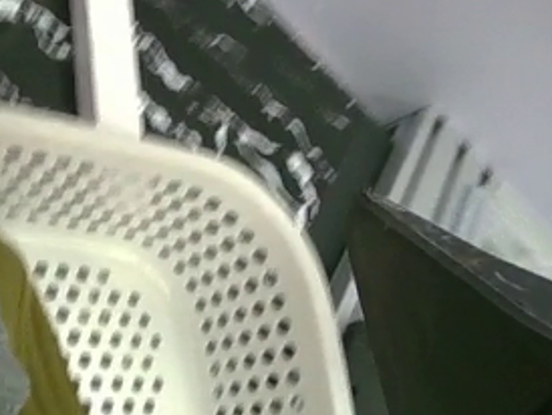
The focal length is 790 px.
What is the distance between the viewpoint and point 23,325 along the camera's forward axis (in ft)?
1.13

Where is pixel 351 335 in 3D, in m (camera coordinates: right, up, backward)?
(0.044, -0.077, -0.511)

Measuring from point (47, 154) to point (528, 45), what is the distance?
39.7 cm

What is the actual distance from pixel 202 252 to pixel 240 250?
2.1cm

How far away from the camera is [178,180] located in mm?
368

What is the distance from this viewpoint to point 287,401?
0.38 metres

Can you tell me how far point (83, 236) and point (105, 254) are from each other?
1.7 centimetres

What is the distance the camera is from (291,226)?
0.39 meters

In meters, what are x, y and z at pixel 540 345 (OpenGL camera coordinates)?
(0.029, -0.015, -0.095)

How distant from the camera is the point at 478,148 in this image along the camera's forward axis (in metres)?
0.68

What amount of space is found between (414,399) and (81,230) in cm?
28.3

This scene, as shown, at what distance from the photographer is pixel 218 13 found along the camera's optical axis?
0.54 m

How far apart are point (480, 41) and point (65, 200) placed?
0.37m

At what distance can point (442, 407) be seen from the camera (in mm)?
123

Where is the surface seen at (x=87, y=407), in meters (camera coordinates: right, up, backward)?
(-0.091, -0.096, -0.380)

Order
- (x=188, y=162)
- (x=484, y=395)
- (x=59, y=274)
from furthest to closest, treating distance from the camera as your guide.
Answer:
(x=59, y=274) > (x=188, y=162) > (x=484, y=395)

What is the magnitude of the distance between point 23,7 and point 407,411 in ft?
1.20

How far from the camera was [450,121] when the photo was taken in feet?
2.19

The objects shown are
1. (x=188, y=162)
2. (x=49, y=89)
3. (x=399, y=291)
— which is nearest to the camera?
(x=399, y=291)

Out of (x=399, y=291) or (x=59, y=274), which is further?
(x=59, y=274)

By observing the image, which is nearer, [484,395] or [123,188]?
[484,395]

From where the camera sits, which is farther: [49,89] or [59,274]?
[49,89]

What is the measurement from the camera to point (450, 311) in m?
0.12
